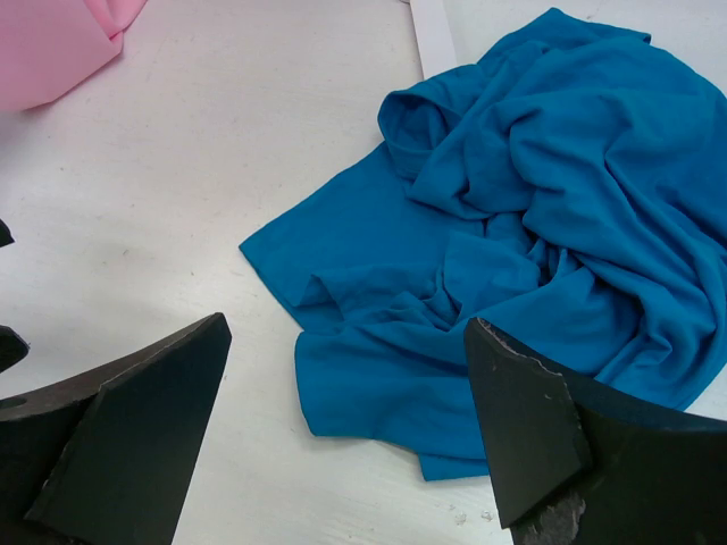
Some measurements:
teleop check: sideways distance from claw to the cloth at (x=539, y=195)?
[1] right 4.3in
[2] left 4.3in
1

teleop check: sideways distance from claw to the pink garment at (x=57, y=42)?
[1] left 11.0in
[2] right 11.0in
1

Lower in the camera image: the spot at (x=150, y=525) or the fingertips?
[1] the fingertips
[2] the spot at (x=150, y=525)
2

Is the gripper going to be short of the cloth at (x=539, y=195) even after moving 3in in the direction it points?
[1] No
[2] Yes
2

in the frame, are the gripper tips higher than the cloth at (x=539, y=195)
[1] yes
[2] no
2

